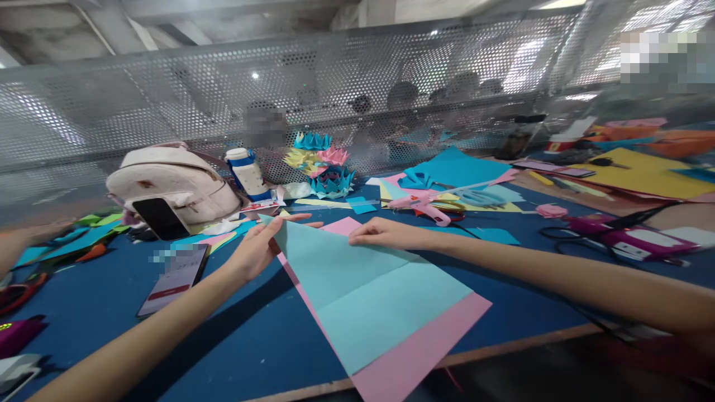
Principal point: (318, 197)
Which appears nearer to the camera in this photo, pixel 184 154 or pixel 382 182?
pixel 184 154

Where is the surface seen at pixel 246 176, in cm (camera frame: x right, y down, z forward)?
(-21.3, -8.4, 51.4)

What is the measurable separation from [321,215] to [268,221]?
22.0 cm

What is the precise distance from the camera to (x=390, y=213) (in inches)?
17.39

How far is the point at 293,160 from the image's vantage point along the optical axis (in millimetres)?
512

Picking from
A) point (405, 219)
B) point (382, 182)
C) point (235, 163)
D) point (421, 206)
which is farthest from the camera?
point (382, 182)

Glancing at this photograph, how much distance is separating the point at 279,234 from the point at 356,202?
29.4cm

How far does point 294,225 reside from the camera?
10.92 inches

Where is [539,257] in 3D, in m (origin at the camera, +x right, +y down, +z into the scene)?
(0.251, 0.090, 0.197)

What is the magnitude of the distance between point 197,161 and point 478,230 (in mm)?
671

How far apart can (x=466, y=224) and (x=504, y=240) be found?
6.4cm

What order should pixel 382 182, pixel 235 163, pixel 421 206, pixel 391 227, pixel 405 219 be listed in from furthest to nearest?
pixel 382 182 > pixel 235 163 > pixel 405 219 > pixel 421 206 > pixel 391 227

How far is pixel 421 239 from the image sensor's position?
0.248 m

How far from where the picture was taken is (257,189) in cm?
54.4

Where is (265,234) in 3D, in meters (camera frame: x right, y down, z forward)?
(-0.077, 0.070, 0.250)

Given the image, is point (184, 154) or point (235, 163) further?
point (235, 163)

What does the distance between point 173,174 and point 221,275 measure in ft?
1.156

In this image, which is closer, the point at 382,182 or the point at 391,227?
the point at 391,227

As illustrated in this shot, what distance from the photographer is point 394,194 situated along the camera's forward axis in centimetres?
51.6

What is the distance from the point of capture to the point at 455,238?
23.3cm

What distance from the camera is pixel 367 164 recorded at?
735 millimetres

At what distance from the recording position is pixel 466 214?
0.395m

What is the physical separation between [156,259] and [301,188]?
1.439 ft
